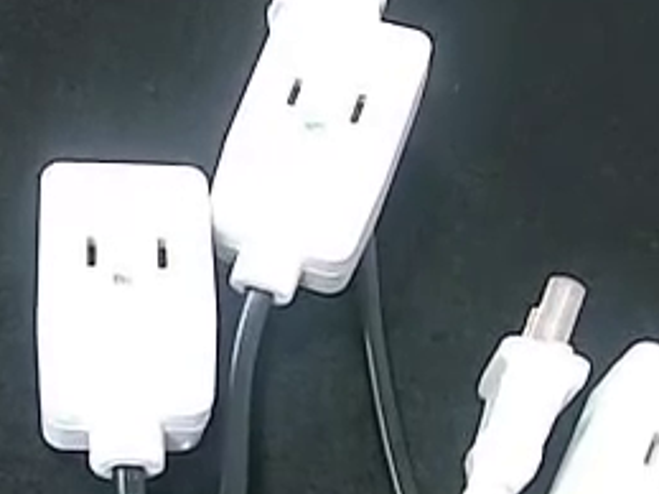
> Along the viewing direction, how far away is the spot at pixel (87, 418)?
17.8 cm
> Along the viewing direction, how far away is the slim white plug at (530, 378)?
19.8 cm
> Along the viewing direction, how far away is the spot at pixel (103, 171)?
20.1 cm
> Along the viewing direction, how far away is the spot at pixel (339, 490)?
19.9 cm
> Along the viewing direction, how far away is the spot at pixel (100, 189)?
19.9 cm
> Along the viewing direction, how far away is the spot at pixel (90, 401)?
17.8 cm
